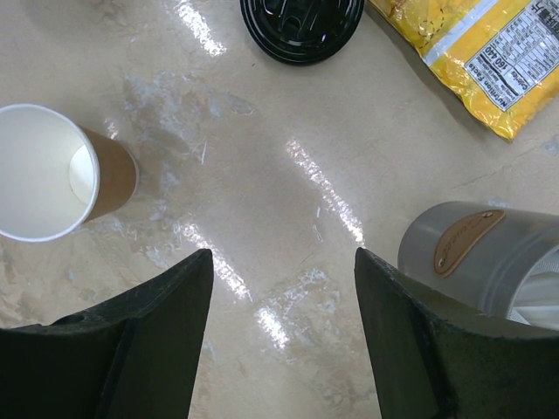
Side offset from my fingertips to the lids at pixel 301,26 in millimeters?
Right: 13 mm.
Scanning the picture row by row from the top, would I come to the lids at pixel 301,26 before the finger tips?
Yes.
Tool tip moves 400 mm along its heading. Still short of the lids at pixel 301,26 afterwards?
No.
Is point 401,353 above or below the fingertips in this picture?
Below.
